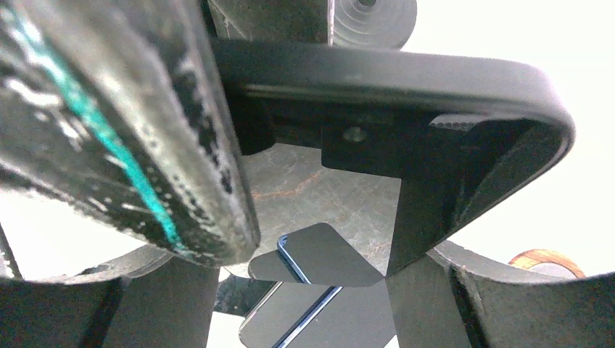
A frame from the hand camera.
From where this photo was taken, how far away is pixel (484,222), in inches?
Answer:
12.1 inches
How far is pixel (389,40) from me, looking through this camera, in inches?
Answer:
12.2 inches
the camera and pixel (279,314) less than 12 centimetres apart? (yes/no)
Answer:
No
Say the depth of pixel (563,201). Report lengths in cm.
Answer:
31.7 centimetres
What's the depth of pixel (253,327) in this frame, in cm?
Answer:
26.9 centimetres
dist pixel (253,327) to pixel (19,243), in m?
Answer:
0.219 metres
